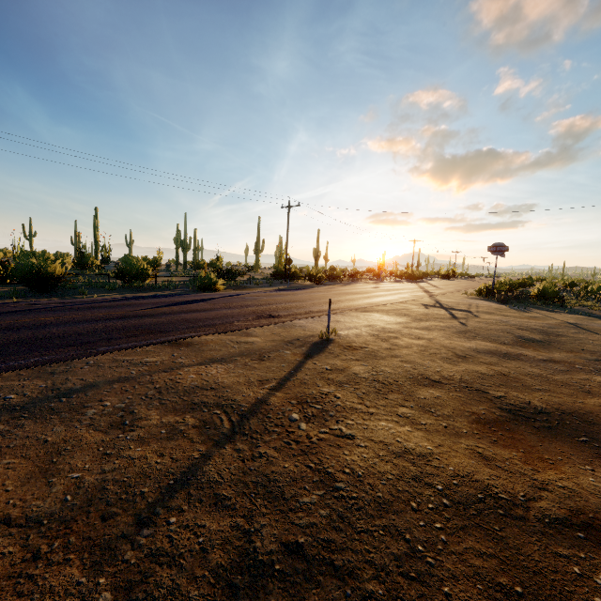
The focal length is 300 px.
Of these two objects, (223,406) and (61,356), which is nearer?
(223,406)

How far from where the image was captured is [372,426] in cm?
404

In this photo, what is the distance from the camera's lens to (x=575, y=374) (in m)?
7.33

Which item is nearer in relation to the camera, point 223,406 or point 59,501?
point 59,501

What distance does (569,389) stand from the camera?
248 inches

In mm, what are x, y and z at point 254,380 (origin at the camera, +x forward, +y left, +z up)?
(5223, 792, -1395)

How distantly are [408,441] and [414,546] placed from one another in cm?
144

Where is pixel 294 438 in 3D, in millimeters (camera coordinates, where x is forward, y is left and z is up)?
(3660, 74, -1676)

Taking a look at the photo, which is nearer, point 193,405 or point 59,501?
point 59,501

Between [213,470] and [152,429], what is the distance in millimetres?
1119

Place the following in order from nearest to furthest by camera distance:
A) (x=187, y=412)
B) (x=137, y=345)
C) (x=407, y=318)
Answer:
(x=187, y=412) < (x=137, y=345) < (x=407, y=318)

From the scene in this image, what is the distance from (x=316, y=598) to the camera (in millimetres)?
1953

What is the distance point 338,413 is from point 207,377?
230cm

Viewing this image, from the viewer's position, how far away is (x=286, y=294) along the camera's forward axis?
19.0 metres

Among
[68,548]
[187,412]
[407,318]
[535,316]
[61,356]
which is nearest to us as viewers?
[68,548]

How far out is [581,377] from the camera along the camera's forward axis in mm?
7113

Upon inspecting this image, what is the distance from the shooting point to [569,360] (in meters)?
8.52

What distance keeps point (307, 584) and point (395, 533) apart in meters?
0.85

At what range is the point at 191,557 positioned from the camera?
213 cm

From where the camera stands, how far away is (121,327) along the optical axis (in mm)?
8016

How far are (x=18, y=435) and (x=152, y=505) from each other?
2.02m

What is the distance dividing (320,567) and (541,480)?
2737 millimetres

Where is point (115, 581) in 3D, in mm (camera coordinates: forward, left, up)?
(1947, 1202, -1823)
